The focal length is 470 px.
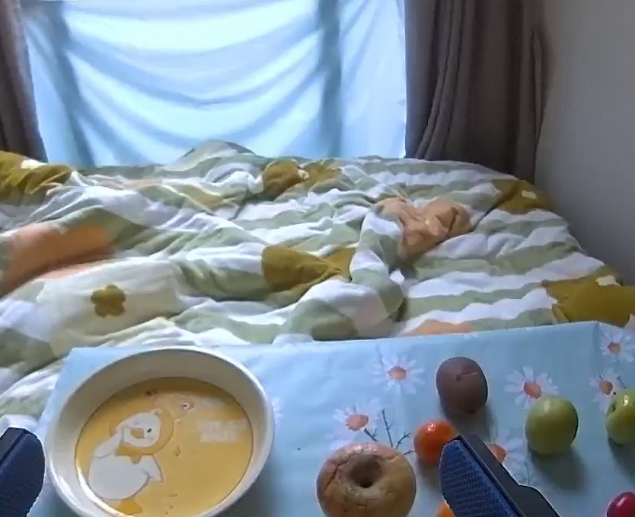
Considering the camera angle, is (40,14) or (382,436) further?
(40,14)

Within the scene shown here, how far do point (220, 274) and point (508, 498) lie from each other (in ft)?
2.715

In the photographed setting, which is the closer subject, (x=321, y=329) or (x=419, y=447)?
(x=419, y=447)

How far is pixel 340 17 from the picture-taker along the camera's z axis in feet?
4.776

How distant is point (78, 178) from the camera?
3.368ft

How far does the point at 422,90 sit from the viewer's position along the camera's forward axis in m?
1.475

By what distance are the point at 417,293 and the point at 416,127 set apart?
84.9cm

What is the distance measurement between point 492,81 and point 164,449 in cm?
150.4

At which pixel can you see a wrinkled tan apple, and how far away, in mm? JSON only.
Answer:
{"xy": [366, 489], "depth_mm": 299}

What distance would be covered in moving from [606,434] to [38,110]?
1.766 meters

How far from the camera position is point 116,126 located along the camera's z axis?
5.022 ft

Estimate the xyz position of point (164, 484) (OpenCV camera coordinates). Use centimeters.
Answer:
(-12.2, 18.6, 34.0)

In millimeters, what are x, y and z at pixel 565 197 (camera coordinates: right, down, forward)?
(778, -201, 1314)

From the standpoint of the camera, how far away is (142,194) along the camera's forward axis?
1026mm

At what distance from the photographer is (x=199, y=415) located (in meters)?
0.406

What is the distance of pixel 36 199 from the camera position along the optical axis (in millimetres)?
965

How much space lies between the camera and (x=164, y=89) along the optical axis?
1.497 metres

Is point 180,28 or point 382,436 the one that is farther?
point 180,28
